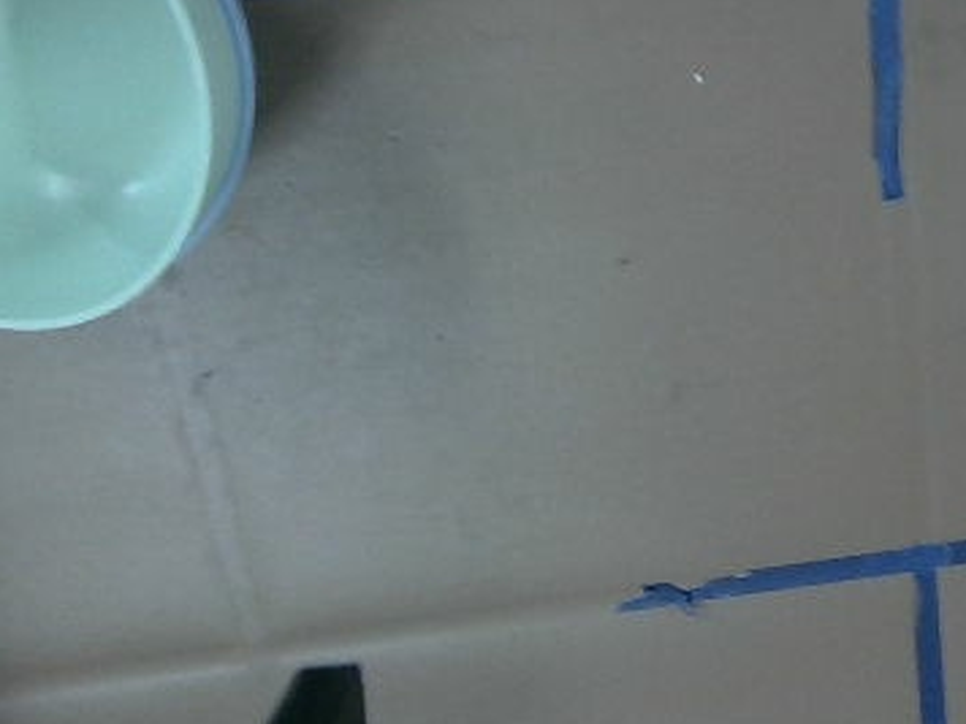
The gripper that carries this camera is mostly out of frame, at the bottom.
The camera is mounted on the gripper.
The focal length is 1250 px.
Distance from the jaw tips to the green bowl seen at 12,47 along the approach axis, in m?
0.23
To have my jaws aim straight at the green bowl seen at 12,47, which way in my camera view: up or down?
up
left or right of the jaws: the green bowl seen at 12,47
left
